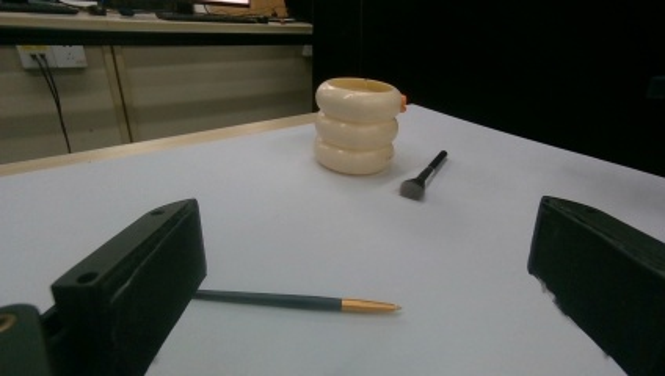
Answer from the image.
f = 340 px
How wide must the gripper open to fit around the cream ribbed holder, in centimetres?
9.5 cm
